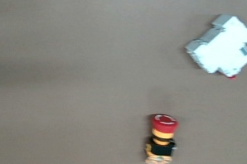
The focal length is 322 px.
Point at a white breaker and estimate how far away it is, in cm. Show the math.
Position in the image: (221, 45)
Opposite edges: (207, 30), (241, 67)
Span in pixels = sqrt((241 - 207)^2 + (67 - 30)^2) = 50 px
Real span: about 7.0 cm
Depth = focal length * real span / span in pixels = 322 * 7.0 / 50 = 45.1 cm
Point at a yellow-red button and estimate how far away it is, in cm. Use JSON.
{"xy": [161, 141], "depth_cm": 47.0}
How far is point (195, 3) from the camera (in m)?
0.459
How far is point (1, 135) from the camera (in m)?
0.470
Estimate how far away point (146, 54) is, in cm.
46.7
